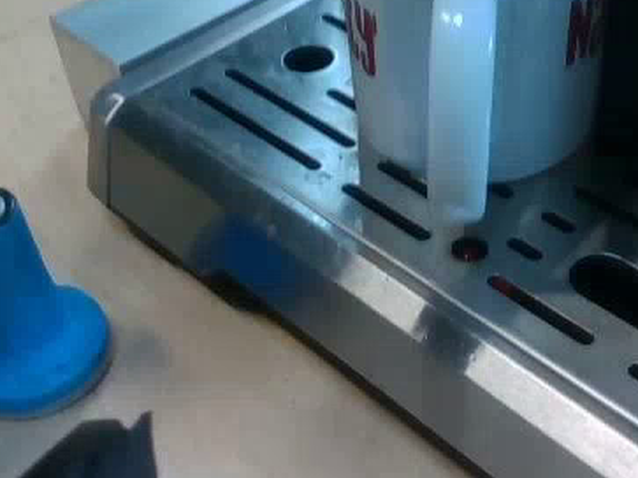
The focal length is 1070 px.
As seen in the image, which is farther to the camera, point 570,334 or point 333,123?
point 333,123

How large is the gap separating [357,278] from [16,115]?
0.23 meters

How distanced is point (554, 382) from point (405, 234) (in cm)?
6.8

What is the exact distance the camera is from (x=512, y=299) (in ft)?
0.99

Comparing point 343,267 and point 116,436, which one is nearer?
point 116,436

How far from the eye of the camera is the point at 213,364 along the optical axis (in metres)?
0.36

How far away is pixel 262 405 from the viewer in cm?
35.0

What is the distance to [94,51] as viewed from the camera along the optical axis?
41.8 cm

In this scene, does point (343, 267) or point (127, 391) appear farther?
point (127, 391)

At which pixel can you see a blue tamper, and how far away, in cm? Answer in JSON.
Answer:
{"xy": [14, 318], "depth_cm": 34.2}

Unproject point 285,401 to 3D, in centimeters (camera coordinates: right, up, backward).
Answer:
(-1.1, -5.3, -35.0)

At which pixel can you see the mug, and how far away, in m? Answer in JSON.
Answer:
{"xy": [485, 2], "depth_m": 0.262}

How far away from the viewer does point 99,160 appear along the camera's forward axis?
392 millimetres

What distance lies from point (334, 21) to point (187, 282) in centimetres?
11.3

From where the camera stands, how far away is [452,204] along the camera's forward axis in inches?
11.26

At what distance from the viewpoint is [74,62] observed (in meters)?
0.44

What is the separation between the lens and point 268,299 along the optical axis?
0.35m

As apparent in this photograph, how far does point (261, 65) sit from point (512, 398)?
0.552 ft

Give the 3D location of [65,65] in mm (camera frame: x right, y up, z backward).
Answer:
(-103, 71, -448)
